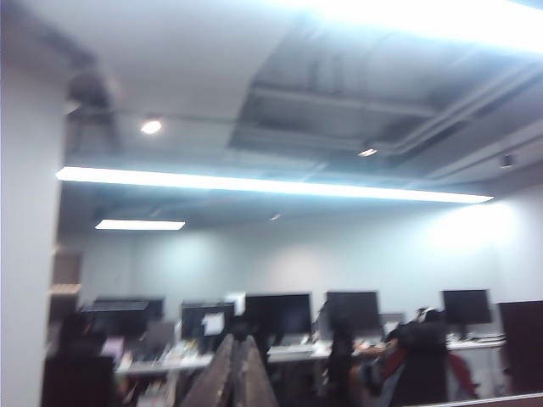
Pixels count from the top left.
Query: Quick one: depth of the spot at 459,128 in metres?
Result: 3.91m.
Query: Has the spot at 309,231 got more than 2m of space between it and the camera? Return a boolean.
Result: True
Query: How far is the spot at 335,326 to the spot at 134,217 in metres?
Result: 3.71m.
Query: Tell me which of the spot at 134,217 and the spot at 205,356 sits nearer to the lens.
Result: The spot at 205,356.
